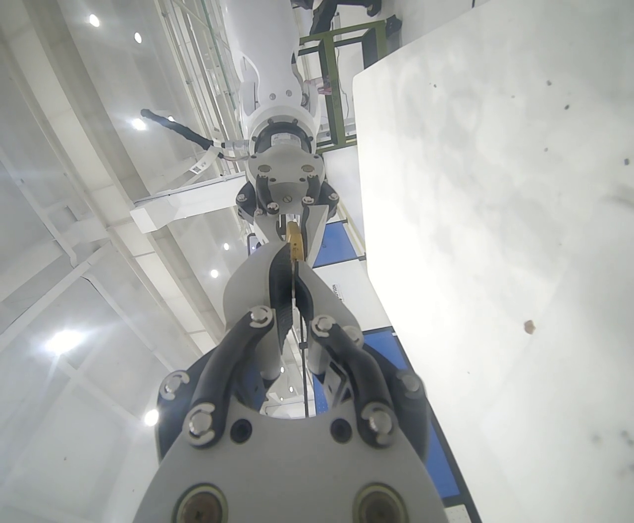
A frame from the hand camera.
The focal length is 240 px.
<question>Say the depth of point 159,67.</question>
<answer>383 cm</answer>
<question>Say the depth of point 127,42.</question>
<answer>330 cm</answer>
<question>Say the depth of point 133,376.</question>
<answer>322 cm</answer>
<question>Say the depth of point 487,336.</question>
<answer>25 cm</answer>
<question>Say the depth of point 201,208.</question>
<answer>375 cm</answer>
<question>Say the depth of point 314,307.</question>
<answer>10 cm</answer>
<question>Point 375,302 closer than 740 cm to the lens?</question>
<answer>yes</answer>
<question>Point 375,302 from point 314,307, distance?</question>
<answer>312 cm</answer>
